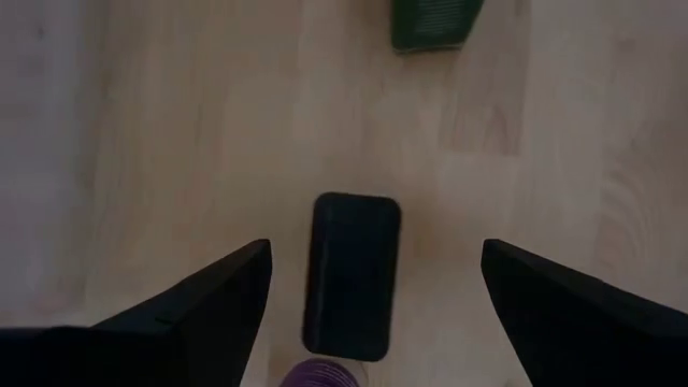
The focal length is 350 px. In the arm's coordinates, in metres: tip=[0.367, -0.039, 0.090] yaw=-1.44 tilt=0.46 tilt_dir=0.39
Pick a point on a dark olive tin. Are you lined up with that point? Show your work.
Dark olive tin: at (352, 273)
Where the gripper would land: (384, 244)
Gap right in the picture ≈ -0.018 m
Gap up in the picture ≈ -0.016 m
Picture right, in the arm's axes = (cos(yaw), sin(yaw)) = (cos(-1.44), sin(-1.44)) = (0.130, -0.991)
Picture up, in the arm's axes = (-sin(yaw), cos(yaw)) = (0.991, 0.130)
Move = gap right × picture right + gap up × picture up = -0.018 × (0.130, -0.991) + (-0.016) × (0.991, 0.130) = (-0.018, 0.016) m
New position = tip + move = (0.367, -0.039) + (-0.018, 0.016) = (0.349, -0.023) m
Distance to move = √((-0.018)² + 0.016²) = 0.024 m
Lined up (within 0.02 m)? 0.024 ≥ 0.02, so no
